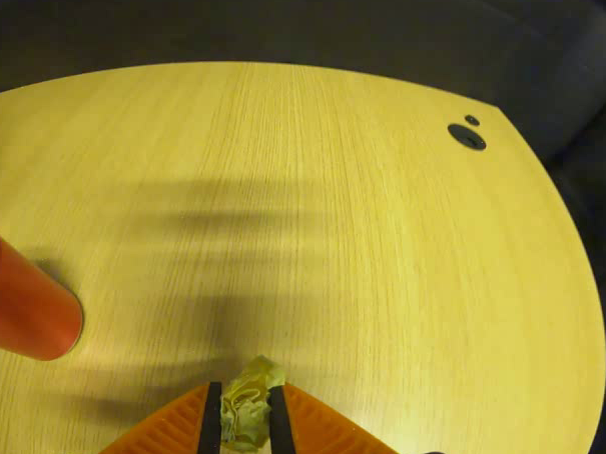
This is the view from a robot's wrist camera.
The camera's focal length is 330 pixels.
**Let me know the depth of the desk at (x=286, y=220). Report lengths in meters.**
Approximately 0.254 metres

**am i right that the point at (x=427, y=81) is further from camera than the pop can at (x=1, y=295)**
Yes

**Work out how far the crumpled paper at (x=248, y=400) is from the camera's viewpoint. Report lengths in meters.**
Approximately 0.117 metres

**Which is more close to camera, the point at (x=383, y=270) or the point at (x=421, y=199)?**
The point at (x=383, y=270)

